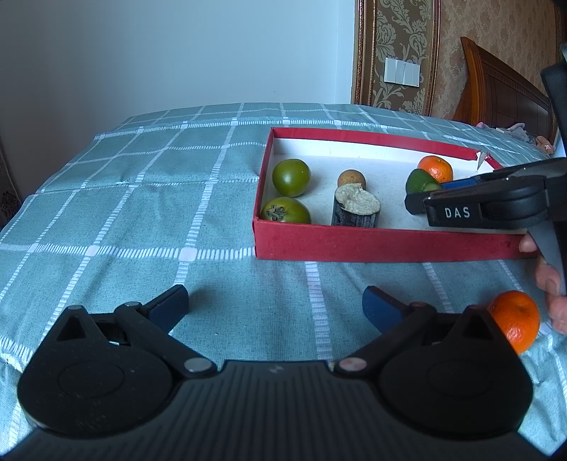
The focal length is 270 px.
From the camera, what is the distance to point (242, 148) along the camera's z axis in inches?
13.22

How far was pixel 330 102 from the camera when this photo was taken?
2.697 feet

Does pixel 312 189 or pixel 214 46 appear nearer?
pixel 312 189

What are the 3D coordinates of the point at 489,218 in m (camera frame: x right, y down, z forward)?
(0.122, -0.003, 0.115)

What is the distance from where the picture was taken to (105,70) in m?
0.554

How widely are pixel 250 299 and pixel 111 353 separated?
0.334 ft

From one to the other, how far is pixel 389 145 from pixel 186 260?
27.0 cm

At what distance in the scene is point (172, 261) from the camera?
17.7 cm

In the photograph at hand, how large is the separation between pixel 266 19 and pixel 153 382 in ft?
2.777

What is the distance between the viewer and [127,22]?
492mm

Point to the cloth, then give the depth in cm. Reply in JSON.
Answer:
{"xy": [142, 199], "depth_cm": 24.1}

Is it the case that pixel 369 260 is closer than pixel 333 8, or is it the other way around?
pixel 369 260

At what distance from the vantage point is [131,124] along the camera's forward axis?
0.488 m

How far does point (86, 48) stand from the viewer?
48.7 cm

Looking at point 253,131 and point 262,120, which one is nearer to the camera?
point 253,131

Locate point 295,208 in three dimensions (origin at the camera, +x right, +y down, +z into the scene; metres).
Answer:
(0.012, -0.010, 0.168)

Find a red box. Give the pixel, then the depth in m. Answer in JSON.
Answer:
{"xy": [354, 245], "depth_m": 0.162}

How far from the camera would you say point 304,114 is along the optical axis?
487 millimetres

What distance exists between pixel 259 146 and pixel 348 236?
0.739 ft

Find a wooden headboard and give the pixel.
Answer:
(503, 89)
